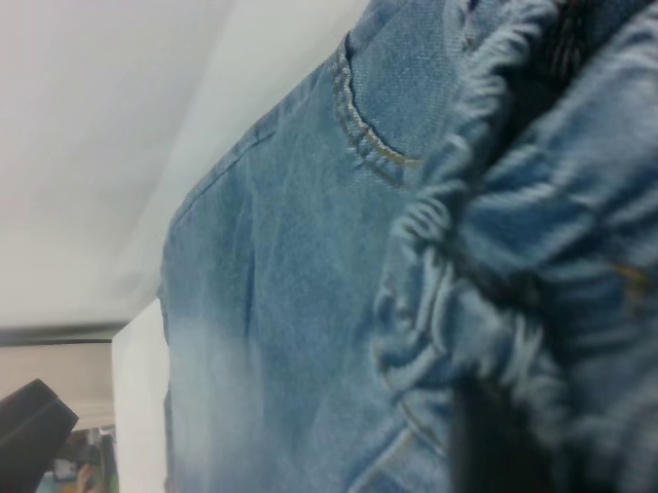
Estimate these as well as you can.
The spot at pixel x=230, y=267 appears at a camera distance of 36.6 centimeters.
From where the picture was taken, the spot at pixel x=395, y=64 is about 22.1 centimeters away.
The spot at pixel x=230, y=25 and the spot at pixel x=100, y=352 differ in depth, and the closer of them is the spot at pixel x=230, y=25.
Relative to the spot at pixel x=279, y=299, the spot at pixel x=137, y=109 is further back by 11.6 centimeters.
The spot at pixel x=248, y=225 lies at roughly 34.4 centimeters from the camera.
Straight-line distance, the spot at pixel x=230, y=25 to the spot at pixel x=395, y=64: 16.0 centimeters.
